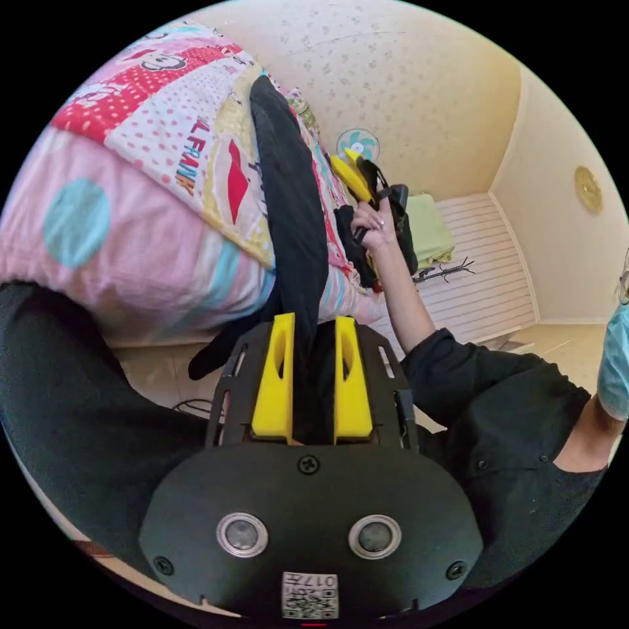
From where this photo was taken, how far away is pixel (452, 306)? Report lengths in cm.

201.8 centimeters.

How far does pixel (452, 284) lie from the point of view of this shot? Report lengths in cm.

The depth is 200.1 centimeters.

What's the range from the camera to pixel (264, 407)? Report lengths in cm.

The depth is 6.8 centimeters.

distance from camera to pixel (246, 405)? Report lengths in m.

It's roughly 0.068 meters from the lens.

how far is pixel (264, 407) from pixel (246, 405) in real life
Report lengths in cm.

It's about 0.8 centimeters.

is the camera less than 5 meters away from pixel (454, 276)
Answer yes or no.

Yes.

